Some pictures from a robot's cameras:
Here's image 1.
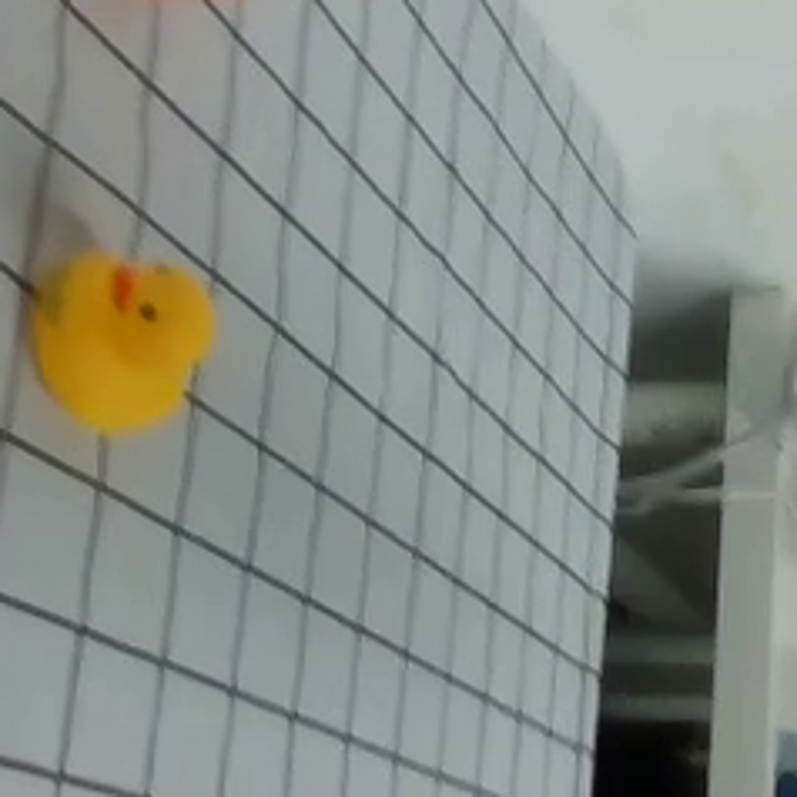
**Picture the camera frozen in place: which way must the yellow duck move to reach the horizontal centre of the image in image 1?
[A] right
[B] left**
[A] right

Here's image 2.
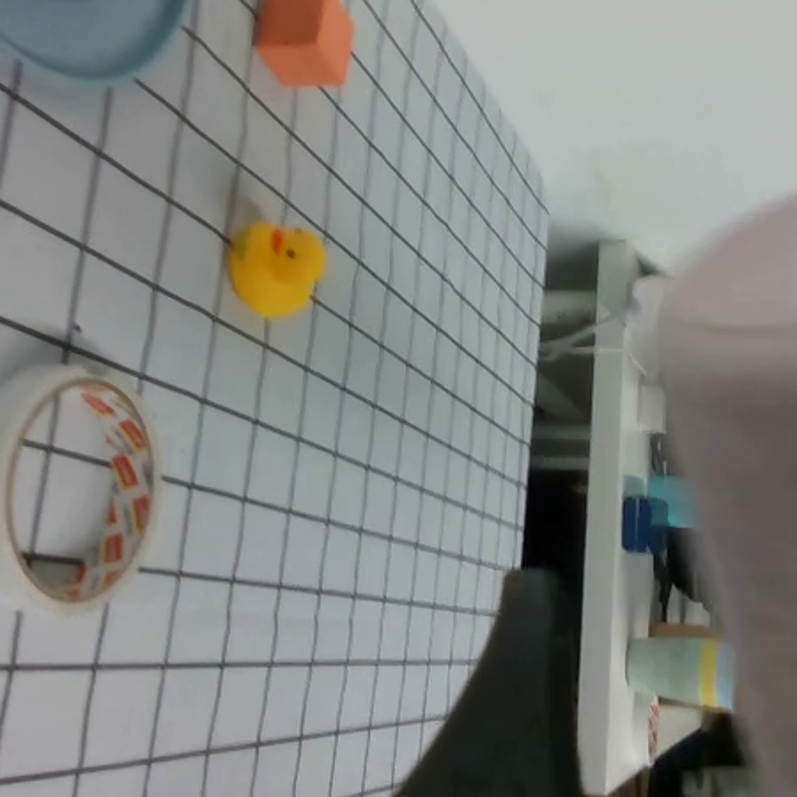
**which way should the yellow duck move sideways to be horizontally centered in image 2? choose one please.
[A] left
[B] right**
[B] right

